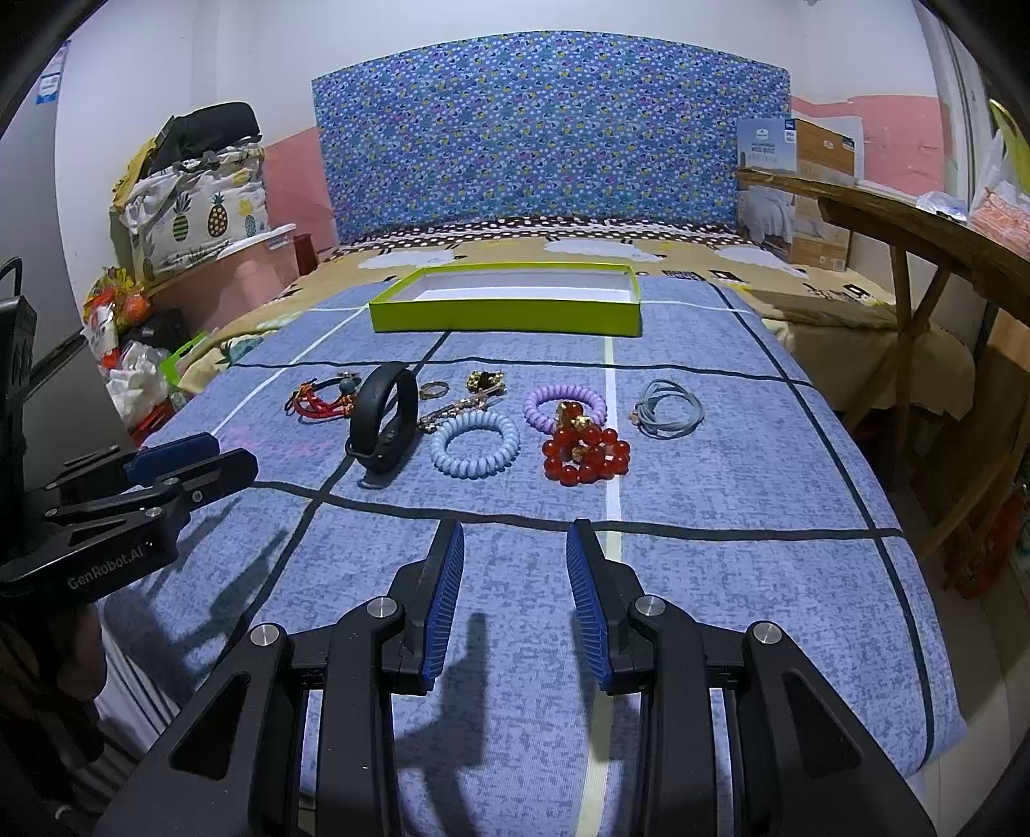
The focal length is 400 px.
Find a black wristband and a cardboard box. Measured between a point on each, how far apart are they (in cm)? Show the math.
Black wristband: pixel (377, 449), depth ≈ 21.0 cm
Cardboard box: pixel (785, 222), depth ≈ 93.8 cm
Difference across the image ≈ 119.9 cm
Depth difference = 93.8 − 21.0 = 72.8 cm
Total distance = √(difference across the image² + depth difference²) = √(119.9² + 72.8²) = 140.3 cm
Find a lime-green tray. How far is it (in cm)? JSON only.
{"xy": [591, 286], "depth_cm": 47.1}
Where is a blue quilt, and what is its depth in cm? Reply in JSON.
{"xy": [759, 516], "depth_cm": 17.2}
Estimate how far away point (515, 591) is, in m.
0.155
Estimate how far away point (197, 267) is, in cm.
83.1
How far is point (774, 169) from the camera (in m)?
0.887
